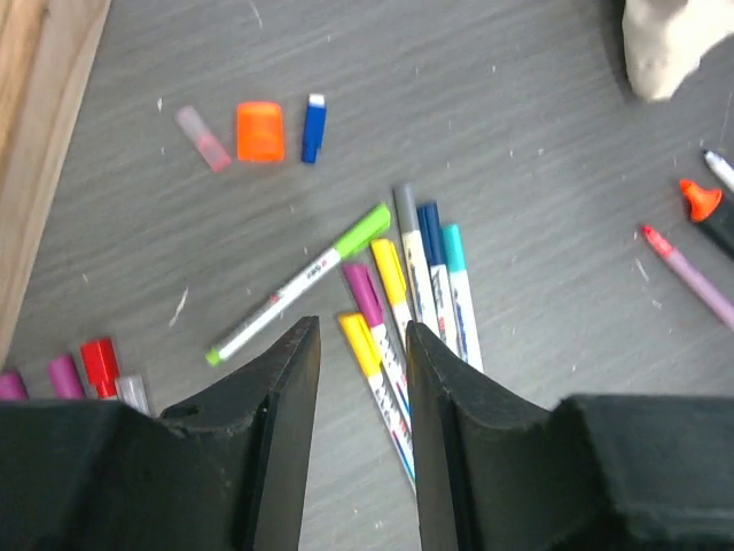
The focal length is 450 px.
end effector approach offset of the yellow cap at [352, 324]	71 millimeters
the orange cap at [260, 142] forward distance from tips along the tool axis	146 millimeters
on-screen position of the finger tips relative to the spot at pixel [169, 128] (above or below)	below
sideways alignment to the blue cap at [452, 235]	56 millimeters to the right
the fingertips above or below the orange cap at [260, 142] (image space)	below
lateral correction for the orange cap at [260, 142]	left
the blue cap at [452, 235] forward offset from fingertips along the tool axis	120 millimeters
